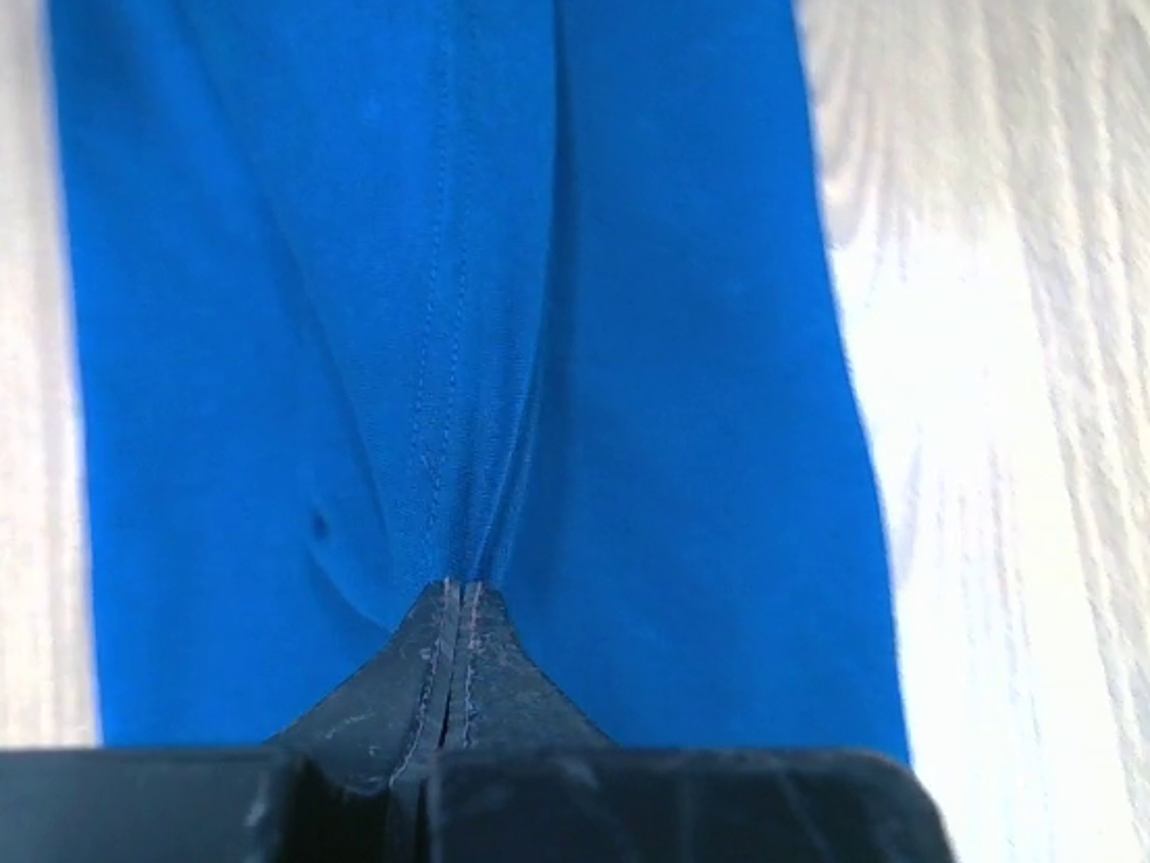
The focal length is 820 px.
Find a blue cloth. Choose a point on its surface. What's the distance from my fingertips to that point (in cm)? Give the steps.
Where the fingertips would meet: pixel (464, 599), depth ≈ 14.9 cm
Blue cloth: pixel (452, 281), depth ≈ 19.4 cm
Ahead = object depth - fingertip depth = 19.4 - 14.9 = 4.5 cm
Right of the fingertips ≈ -0.5 cm
Down from the fingertips ≈ -7.1 cm
Straight-line distance = √(ahead² + right² + down²) = √(4.5² + (-0.5)² + (-7.1)²) = 8.4 cm
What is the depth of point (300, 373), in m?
0.208
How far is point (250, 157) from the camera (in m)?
0.210
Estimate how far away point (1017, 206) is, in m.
0.199
